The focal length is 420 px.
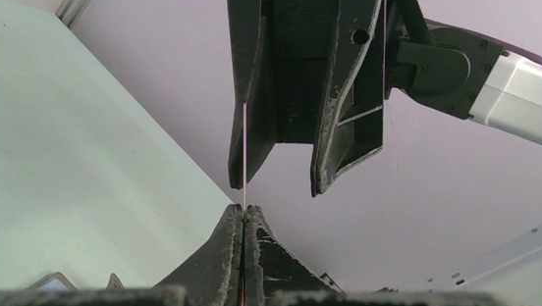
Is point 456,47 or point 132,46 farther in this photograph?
point 132,46

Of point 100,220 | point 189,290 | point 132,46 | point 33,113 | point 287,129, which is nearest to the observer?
point 189,290

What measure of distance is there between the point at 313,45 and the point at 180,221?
0.387 metres

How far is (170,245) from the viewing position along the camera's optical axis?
0.505 m

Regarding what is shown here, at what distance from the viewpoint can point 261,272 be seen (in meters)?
0.086

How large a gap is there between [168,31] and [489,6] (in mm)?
544

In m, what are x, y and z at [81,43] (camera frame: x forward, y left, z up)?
(0.775, 0.357, 0.205)

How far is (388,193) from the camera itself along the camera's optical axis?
73.2 centimetres

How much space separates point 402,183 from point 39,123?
0.559 meters

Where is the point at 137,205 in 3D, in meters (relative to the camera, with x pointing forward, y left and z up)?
(0.520, 0.168, -0.066)

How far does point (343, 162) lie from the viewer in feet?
0.701

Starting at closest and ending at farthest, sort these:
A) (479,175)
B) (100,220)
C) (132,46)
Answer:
(100,220)
(479,175)
(132,46)

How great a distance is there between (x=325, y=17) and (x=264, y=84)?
1.96 inches

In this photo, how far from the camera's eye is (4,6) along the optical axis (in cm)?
66.3

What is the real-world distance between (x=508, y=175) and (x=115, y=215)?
1.941 ft

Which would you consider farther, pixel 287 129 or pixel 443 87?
pixel 443 87

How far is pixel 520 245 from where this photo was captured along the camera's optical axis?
0.417 meters

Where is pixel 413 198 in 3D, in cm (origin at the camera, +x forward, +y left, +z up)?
(72.3, -24.0, -7.8)

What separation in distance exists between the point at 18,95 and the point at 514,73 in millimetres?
530

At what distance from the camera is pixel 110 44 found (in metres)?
0.828

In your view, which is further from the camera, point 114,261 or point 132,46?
point 132,46

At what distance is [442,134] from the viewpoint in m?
0.700

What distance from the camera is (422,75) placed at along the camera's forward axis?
0.981ft
